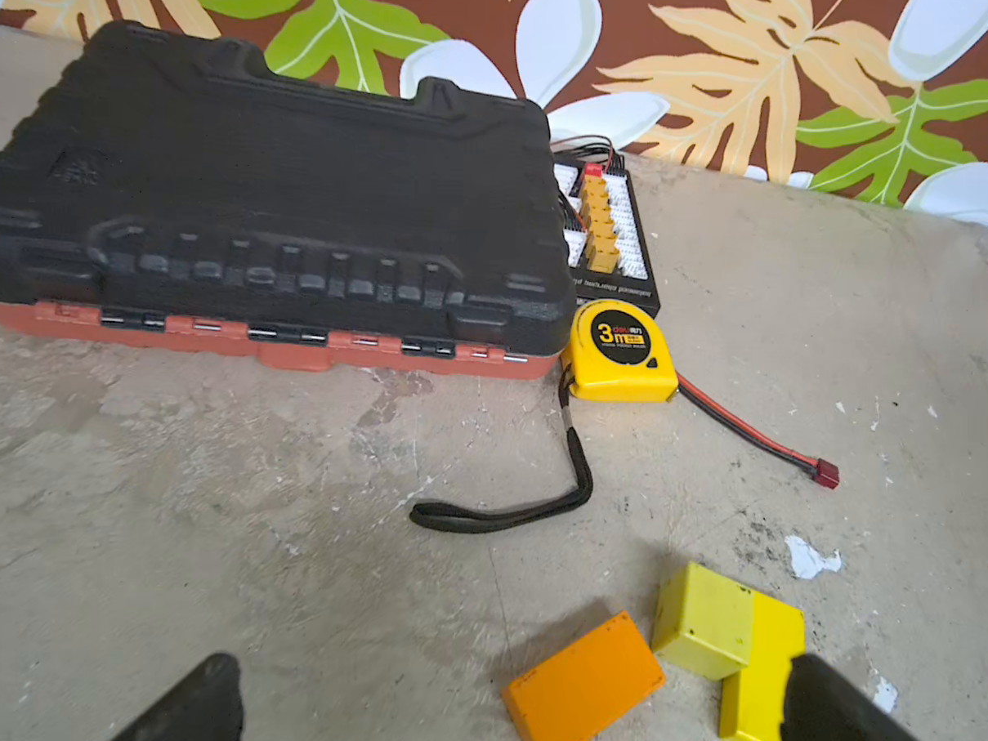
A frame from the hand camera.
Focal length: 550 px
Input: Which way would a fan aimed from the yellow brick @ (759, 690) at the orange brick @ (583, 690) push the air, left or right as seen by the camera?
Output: left
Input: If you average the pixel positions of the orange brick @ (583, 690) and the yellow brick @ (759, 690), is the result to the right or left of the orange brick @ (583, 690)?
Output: right
